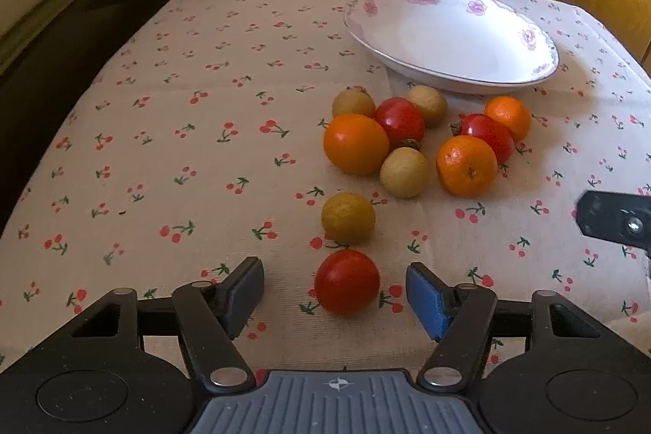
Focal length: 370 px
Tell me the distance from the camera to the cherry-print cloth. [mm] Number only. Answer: 207
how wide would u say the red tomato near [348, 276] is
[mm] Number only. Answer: 28
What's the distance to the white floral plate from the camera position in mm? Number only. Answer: 302
